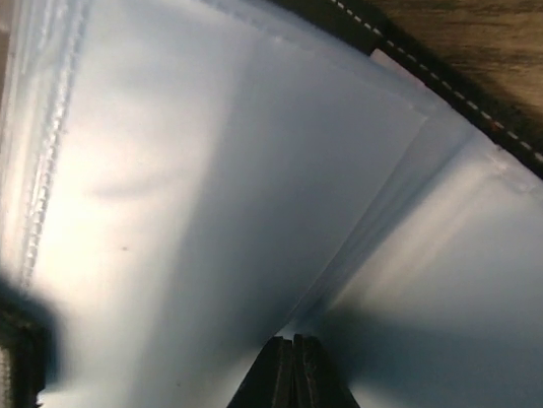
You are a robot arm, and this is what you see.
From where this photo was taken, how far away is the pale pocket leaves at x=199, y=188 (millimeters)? 66 millimeters
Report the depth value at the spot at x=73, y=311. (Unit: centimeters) 6.8 centimeters
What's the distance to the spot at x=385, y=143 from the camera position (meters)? 0.074 meters
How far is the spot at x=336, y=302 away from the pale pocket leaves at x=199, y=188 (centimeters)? 4.4 centimeters
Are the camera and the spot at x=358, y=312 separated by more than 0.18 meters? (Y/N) N
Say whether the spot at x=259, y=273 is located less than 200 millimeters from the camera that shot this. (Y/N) Y
